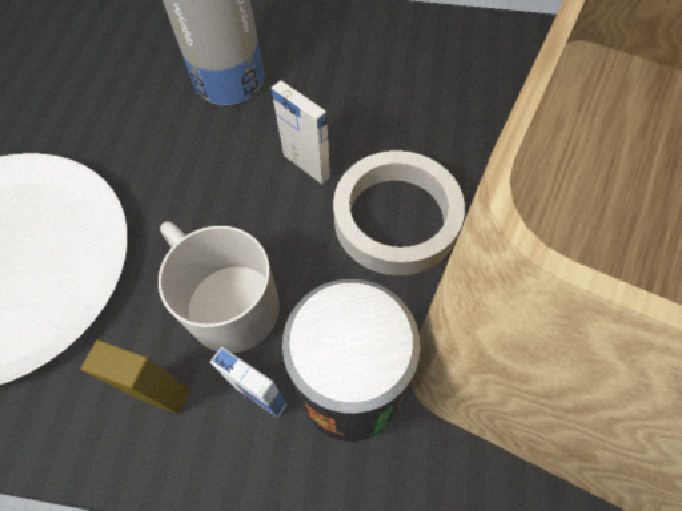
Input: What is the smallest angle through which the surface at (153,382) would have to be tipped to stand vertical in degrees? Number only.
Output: 0
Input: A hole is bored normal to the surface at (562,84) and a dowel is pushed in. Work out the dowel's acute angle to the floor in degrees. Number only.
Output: 90
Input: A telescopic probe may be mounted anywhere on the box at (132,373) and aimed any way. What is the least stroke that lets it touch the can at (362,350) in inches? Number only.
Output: 3.1
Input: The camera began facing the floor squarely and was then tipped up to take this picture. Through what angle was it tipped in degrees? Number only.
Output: 26
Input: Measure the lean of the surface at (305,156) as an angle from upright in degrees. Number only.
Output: 0
